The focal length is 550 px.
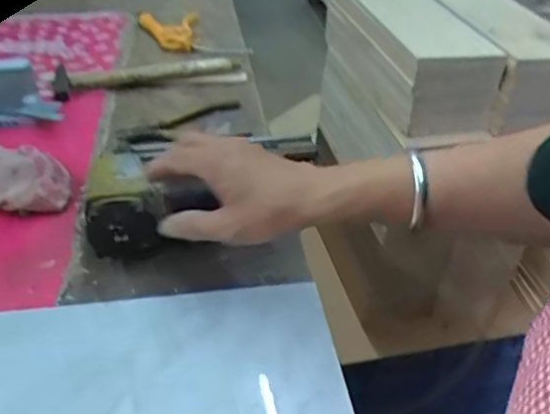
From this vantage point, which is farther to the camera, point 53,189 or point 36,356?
point 53,189

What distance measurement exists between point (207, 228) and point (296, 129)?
1.071 metres

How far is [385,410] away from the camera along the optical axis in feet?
2.800

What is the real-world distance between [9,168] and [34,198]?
0.040 meters

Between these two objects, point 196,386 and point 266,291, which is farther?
point 266,291

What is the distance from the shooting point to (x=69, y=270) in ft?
1.573

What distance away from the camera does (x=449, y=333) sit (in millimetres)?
778

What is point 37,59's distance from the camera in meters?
0.818

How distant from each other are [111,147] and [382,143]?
0.534m

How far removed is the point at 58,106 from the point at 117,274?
28.6cm

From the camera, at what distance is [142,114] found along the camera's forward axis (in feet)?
2.260

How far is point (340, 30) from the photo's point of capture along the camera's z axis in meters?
0.799

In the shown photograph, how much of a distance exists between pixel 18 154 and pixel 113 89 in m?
0.225

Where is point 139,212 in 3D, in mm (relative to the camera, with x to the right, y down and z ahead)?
(-111, 5, 455)

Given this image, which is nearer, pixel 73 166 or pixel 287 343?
pixel 287 343

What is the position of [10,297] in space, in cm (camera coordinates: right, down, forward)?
(-22.5, 7.7, 47.2)

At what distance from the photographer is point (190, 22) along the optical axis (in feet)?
2.994

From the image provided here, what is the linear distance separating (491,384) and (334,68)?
0.551m

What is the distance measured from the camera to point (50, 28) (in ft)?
2.889

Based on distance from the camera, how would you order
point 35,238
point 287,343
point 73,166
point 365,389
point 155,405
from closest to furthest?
1. point 155,405
2. point 287,343
3. point 35,238
4. point 73,166
5. point 365,389

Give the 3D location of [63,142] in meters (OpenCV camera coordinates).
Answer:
(-0.256, -0.078, 0.672)

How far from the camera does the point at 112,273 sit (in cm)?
47.8

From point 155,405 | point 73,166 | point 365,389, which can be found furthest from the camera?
point 365,389
